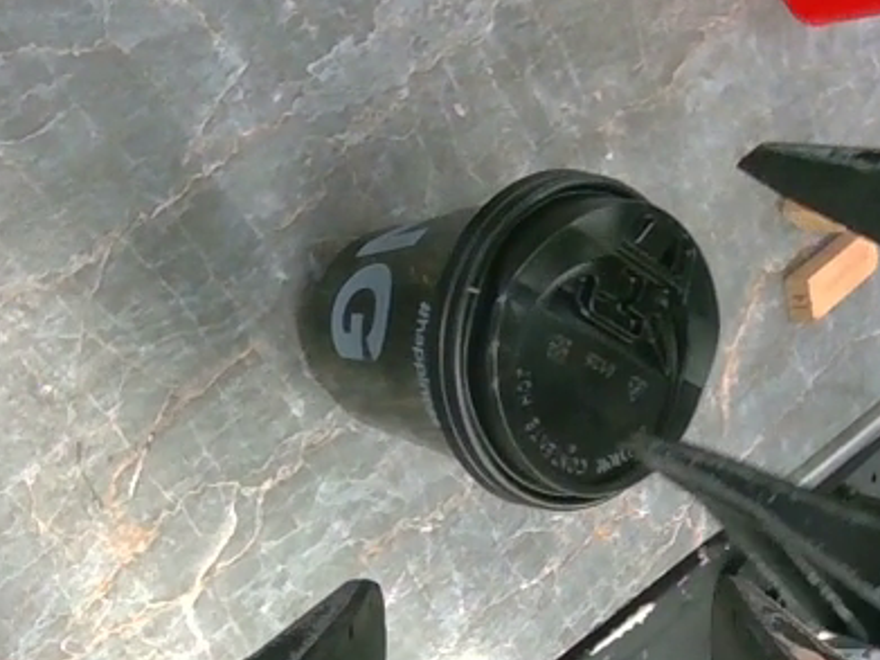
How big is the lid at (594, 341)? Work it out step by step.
Real size ≈ 7.9 cm
Edge pixels: (558, 497), (629, 192)
Size in pixels = √((629 − 558)² + (497 − 192)²) = 313 px
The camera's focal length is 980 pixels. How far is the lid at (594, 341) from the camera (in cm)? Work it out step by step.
Depth = focal length × real size ÷ size in pixels = 980 × 7.9 ÷ 313 = 24.7 cm
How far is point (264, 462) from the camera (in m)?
0.306
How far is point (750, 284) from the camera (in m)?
0.483
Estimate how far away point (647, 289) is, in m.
0.251
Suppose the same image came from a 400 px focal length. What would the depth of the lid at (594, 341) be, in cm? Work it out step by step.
Depth = focal length × real size ÷ size in pixels = 400 × 7.9 ÷ 313 = 10.1 cm
